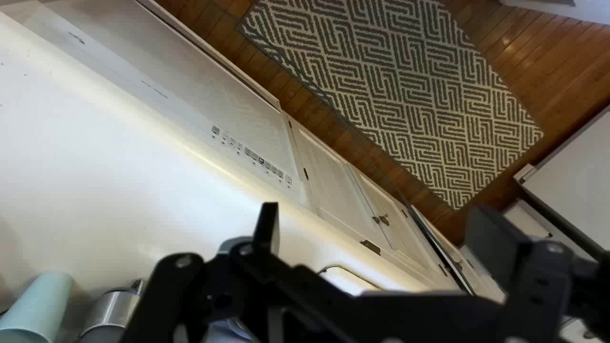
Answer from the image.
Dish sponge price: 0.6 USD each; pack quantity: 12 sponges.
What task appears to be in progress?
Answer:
Possibly handling dishes at a kitchen counter.
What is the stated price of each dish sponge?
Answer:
0.6 USD
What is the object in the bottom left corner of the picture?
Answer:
It is a light blue-green cup.
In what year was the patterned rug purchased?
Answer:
The photo cannot show that.
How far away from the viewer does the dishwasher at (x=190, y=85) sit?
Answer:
81.7 centimetres or so.
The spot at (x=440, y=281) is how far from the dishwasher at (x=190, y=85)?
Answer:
About 93.8 centimetres.
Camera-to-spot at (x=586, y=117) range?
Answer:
Around 171.8 centimetres.
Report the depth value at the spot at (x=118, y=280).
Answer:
63.0 centimetres or so.
